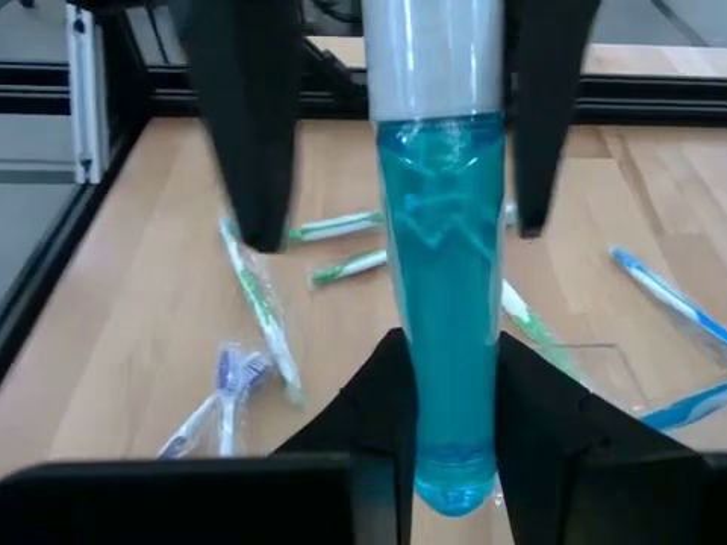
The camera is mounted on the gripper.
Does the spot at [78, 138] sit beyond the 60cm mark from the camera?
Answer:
No.
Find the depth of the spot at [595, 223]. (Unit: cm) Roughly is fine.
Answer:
41cm.
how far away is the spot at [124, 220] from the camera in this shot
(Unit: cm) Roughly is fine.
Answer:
43cm.
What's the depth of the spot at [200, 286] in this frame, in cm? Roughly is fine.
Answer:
37cm.
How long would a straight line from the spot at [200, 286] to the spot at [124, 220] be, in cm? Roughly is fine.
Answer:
11cm.
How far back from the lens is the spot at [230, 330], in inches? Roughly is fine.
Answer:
14in.
